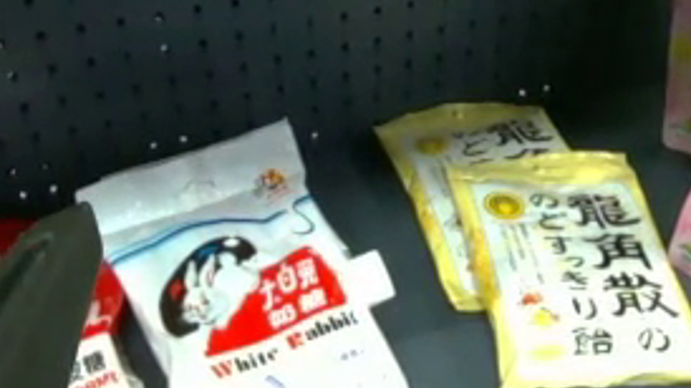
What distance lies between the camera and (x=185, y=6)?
534 millimetres

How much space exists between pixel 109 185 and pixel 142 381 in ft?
0.389

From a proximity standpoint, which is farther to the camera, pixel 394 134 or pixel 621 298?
pixel 394 134

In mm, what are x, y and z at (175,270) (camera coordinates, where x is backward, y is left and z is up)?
(-473, 98, -45)

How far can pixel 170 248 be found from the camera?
0.485m

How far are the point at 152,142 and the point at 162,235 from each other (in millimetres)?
116

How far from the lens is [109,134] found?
0.573 m

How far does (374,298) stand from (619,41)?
30.7 cm

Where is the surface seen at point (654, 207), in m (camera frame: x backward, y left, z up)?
(-0.568, -0.213, -0.011)

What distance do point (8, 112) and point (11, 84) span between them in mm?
20

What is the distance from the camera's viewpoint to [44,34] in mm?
517

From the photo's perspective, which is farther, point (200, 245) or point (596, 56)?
point (596, 56)

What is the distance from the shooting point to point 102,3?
517 millimetres

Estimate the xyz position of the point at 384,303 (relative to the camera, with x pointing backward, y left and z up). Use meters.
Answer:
(-0.517, -0.024, -0.070)

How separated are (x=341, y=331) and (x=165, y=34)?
8.93 inches

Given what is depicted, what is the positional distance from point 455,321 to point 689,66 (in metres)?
0.252

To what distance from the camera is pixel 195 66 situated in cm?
56.2

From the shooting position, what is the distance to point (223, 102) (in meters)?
0.585

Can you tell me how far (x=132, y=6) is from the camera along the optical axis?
1.717ft

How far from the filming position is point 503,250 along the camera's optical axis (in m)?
0.510

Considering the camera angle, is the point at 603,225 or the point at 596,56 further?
the point at 596,56
